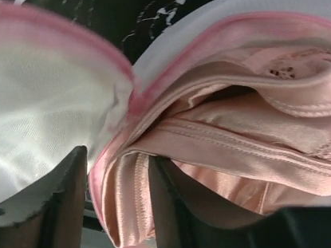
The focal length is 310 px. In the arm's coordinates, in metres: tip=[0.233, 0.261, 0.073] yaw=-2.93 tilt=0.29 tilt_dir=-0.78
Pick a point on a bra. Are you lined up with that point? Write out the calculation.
Bra: pixel (244, 136)
Going straight down, the gripper lands at: (116, 155)
Offset right in the image ≈ 0.054 m
Offset up in the image ≈ 0.021 m
Image right, in the arm's axes = (cos(yaw), sin(yaw)) = (cos(-2.93), sin(-2.93)) = (-0.978, -0.210)
Image up, in the arm's axes = (-sin(yaw), cos(yaw)) = (0.210, -0.978)
Move = offset right × image right + offset up × image up = 0.054 × (-0.978, -0.210) + 0.021 × (0.210, -0.978) = (-0.048, -0.032) m
Goal = tip + move = (0.233, 0.261) + (-0.048, -0.032) = (0.185, 0.229) m
Length of the move = √((-0.048)² + (-0.032)²) = 0.058 m
Lined up (within 0.02 m)? 0.058 ≥ 0.02, so no
